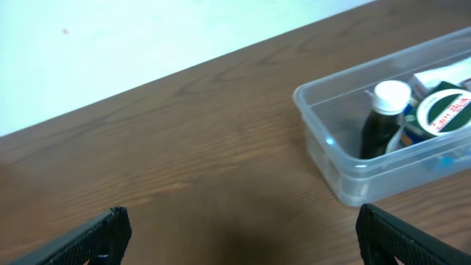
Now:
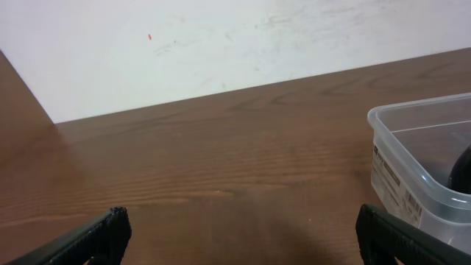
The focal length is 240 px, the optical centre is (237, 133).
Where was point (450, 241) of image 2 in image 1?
[361, 191]
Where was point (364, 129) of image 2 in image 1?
hidden
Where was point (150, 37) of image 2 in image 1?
[66, 32]
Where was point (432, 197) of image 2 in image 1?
[343, 165]
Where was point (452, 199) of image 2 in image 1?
[356, 166]
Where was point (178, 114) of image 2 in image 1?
[121, 109]
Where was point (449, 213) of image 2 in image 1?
[356, 174]
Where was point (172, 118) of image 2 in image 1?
[116, 116]
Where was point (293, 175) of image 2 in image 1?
[242, 154]
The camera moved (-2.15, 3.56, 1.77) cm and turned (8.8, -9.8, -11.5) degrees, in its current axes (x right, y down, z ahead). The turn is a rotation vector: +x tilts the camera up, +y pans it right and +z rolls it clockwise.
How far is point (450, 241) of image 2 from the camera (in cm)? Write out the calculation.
In image 1: (361, 191)
Lens distortion: small
With the camera's turn undone = (361, 191) rotated by (-8.8, 9.8, 11.5) degrees = (407, 274)
Parallax in x = 407 - 450 = -43 px
Pixels from centre = 407 - 237 = 170 px
Depth = (focal length · move right - pixels from centre · move ahead) / parallax = (240 · (-2.15) - 170 · 1.77) / (-43) = (-516 - 300.9) / (-43) = -816.9 / (-43) = 19.0 cm
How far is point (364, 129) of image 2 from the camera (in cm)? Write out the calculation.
In image 1: hidden, so can't triangulate
Depth ≈ 38.9 cm
